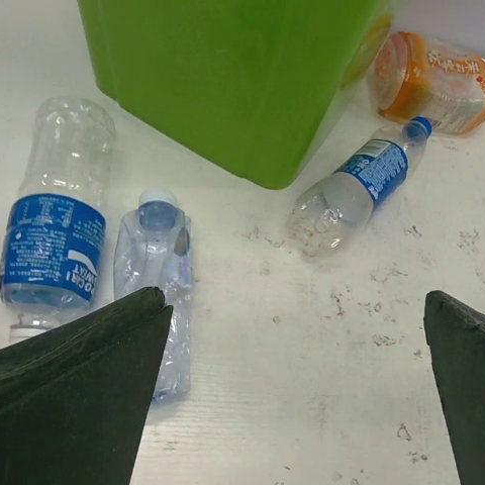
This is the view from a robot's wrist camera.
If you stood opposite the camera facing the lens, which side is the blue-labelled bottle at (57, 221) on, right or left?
Right
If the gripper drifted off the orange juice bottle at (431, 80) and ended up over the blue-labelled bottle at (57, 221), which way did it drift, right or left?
Left
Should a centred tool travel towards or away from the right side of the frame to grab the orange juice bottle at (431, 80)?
Towards
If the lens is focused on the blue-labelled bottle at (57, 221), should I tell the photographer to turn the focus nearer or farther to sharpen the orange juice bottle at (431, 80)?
Farther
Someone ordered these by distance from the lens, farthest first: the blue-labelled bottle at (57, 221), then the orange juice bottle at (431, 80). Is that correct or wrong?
Wrong
